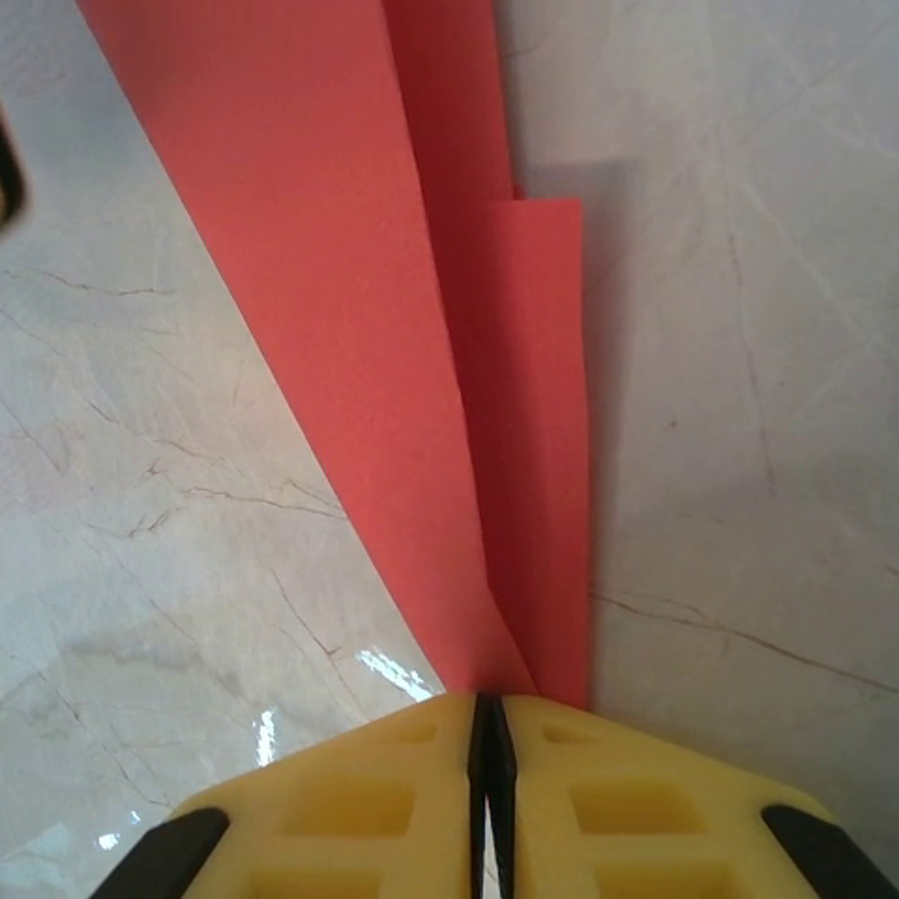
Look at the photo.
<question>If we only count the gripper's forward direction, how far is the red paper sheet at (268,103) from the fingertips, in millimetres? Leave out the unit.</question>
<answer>28</answer>
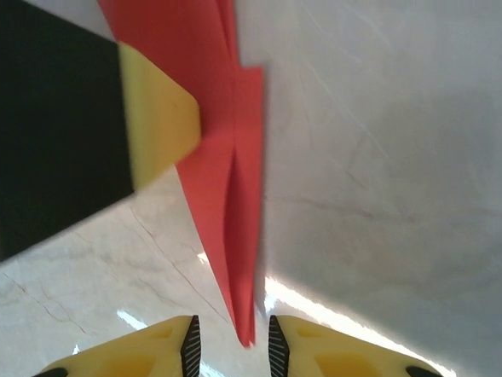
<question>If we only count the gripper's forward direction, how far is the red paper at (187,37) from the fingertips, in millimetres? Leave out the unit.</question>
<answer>59</answer>
